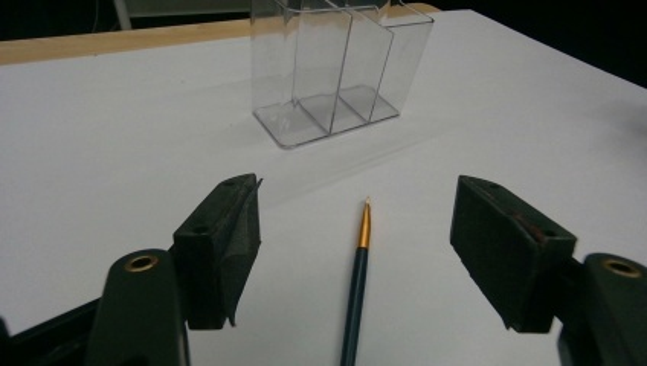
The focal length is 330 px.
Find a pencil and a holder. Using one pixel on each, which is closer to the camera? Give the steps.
Pencil: pixel (357, 281), depth: about 17.9 cm
Holder: pixel (337, 49), depth: about 21.5 cm
Compare the depths: 17.9 < 21.5
Closer to the camera: pencil
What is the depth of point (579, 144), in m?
0.327
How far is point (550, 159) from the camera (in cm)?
30.0
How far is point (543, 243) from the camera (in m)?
0.066
